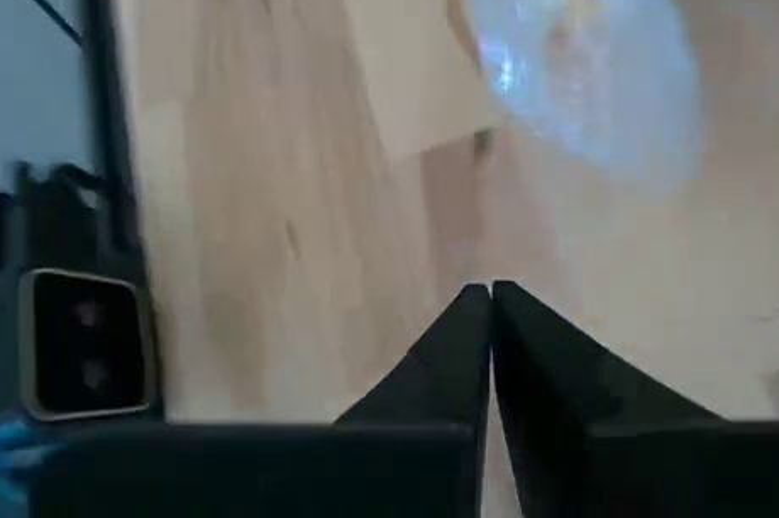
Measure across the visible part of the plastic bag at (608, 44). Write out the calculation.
Physical size: about 7.3 cm
Endpoints: (482, 56), (686, 37)
Size in pixels = sqrt((686 - 482)^2 + (56 - 37)^2) = 205 px
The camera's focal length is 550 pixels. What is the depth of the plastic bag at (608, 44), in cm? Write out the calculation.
Depth = focal length * physical size / size in pixels = 550 * 7.3 / 205 = 19.6 cm
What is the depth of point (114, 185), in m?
0.220
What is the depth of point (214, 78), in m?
0.227
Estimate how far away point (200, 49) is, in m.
0.233
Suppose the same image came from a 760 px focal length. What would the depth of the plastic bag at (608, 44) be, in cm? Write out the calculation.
Depth = focal length * physical size / size in pixels = 760 * 7.3 / 205 = 27.1 cm
